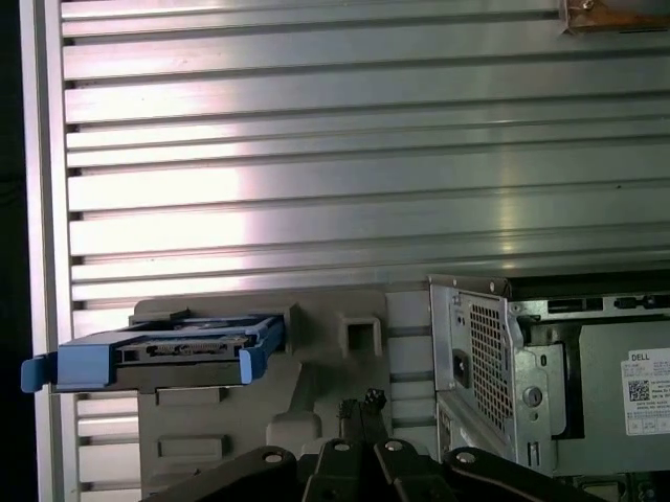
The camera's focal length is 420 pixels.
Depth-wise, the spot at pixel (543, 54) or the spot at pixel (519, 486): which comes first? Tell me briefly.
The spot at pixel (519, 486) is closer.
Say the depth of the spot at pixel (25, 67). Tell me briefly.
Depth: 36.8 cm.
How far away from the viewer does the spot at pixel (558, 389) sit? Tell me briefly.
19.3 cm from the camera.
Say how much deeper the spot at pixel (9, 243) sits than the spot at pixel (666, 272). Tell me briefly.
By about 100.5 cm.
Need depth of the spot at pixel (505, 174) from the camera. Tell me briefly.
About 36.7 cm.
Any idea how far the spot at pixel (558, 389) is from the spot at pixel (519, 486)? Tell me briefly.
I get 11.7 cm.
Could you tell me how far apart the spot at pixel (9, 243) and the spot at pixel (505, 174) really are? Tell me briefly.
Roughly 138.9 cm in a straight line.
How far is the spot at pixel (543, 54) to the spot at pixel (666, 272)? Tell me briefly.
They're about 25.6 cm apart.
